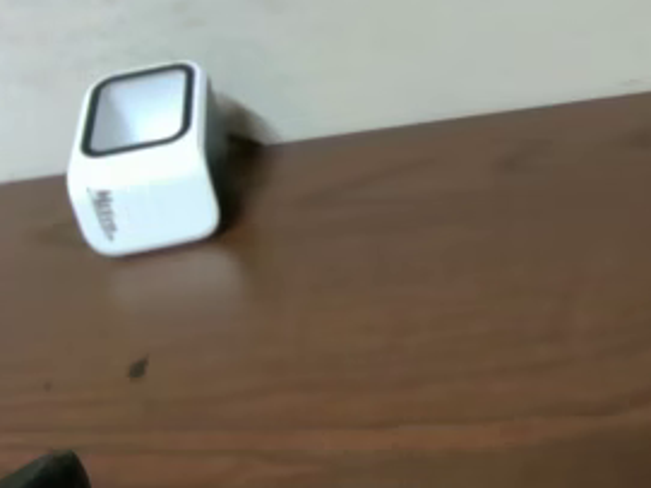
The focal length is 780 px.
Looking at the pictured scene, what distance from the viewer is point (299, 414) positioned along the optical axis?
0.37 metres

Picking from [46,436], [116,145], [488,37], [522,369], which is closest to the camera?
[522,369]

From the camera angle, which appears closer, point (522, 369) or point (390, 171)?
point (522, 369)

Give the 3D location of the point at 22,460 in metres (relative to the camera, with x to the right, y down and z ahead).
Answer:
(-0.137, 0.100, 0.393)

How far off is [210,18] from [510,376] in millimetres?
380

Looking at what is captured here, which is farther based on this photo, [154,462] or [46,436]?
[46,436]

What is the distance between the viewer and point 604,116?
551 mm

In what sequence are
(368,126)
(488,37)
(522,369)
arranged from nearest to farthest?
(522,369) → (488,37) → (368,126)

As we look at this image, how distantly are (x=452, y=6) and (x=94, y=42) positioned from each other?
274 millimetres

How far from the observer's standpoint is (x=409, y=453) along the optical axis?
32.9cm

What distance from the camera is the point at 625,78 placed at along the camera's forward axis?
56.7cm

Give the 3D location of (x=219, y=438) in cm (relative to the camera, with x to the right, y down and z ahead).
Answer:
(-4.6, 8.8, 36.9)

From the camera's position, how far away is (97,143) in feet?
1.77

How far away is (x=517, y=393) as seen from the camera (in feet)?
1.11

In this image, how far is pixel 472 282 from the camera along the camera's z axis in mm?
420

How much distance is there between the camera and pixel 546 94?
0.59 m

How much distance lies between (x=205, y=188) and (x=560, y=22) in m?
0.28

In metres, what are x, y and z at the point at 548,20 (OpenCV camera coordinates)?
(0.165, -0.166, 0.555)

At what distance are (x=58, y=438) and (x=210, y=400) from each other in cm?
7.2

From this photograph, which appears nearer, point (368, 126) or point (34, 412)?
point (34, 412)

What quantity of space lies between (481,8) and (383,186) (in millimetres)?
154

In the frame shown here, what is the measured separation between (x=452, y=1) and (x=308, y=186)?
172 millimetres

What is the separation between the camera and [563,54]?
0.57m
